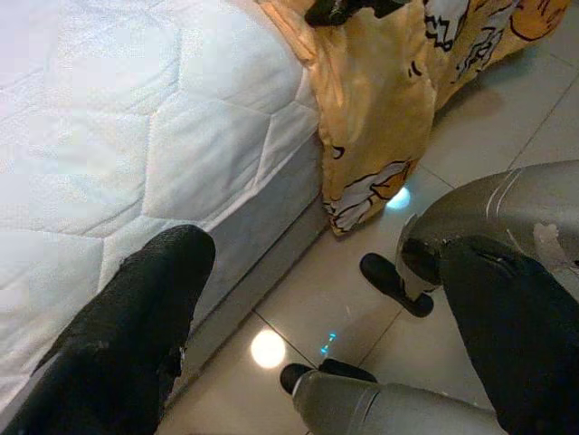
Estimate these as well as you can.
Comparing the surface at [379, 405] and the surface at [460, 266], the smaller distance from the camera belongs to the surface at [460, 266].
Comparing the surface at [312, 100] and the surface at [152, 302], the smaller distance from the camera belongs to the surface at [152, 302].
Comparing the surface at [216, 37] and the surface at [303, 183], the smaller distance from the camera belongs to the surface at [216, 37].
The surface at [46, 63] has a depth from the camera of 13 inches.
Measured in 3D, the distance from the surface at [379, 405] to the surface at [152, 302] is 12 inches.
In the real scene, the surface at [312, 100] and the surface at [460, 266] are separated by 13 inches, point to point.
